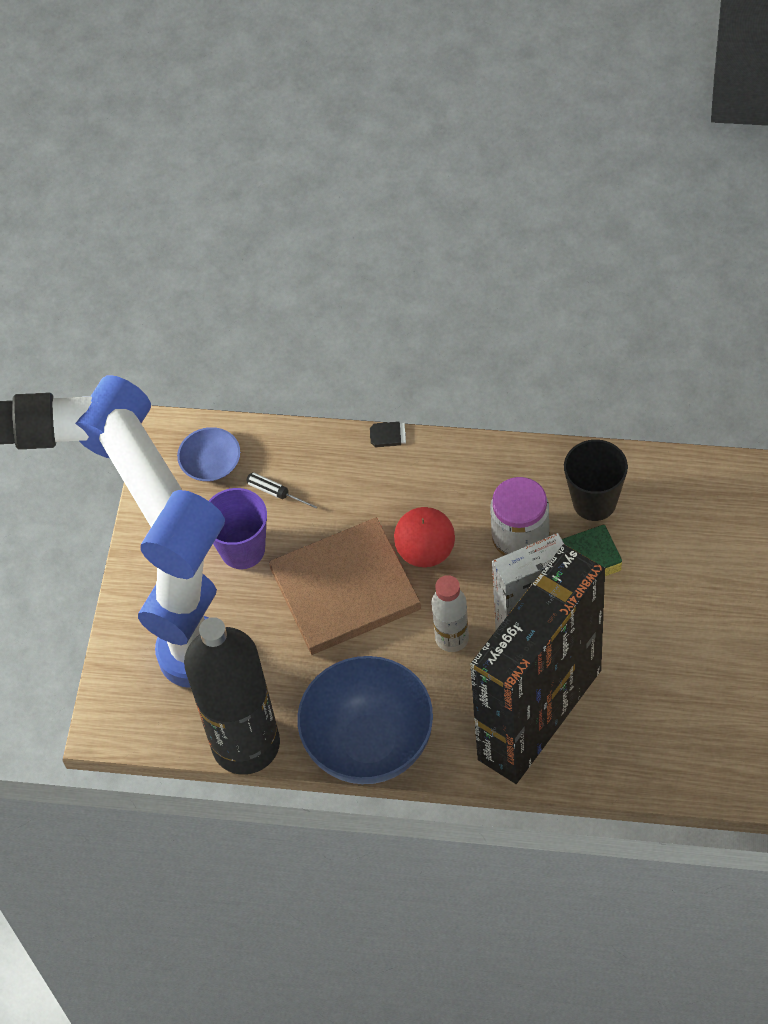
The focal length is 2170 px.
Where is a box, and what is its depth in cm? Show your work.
Location: (344, 585)
Edges: (289, 608), (399, 562)
Size in the image = √((399 − 289)² + (608 − 562)²) = 119 px
Physical size ≈ 15.6 cm
Depth = focal length × physical size / size in the image = 2170 × 15.6 / 119 = 284.5 cm
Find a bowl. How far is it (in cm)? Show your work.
Location: (208, 454)
Edges: (177, 454), (239, 454)
Size in the image = 239 − 177 = 62 px
Physical size ≈ 8.5 cm
Depth = focal length × physical size / size in the image = 2170 × 8.5 / 62 = 297.5 cm
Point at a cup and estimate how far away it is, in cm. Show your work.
Location: (595, 478)
Edges: (589, 440), (608, 516)
Size in the image = √((608 − 589)² + (516 − 440)²) = 78 px
Physical size ≈ 10.6 cm
Depth = focal length × physical size / size in the image = 2170 × 10.6 / 78 = 294.9 cm
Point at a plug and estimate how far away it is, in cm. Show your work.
Location: (387, 434)
Edges: (370, 434), (404, 434)
Size in the image = 404 − 370 = 34 px
Physical size ≈ 4.7 cm
Depth = focal length × physical size / size in the image = 2170 × 4.7 / 34 = 300.0 cm
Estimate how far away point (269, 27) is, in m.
4.504
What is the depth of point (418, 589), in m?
2.846
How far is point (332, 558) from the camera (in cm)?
285.5
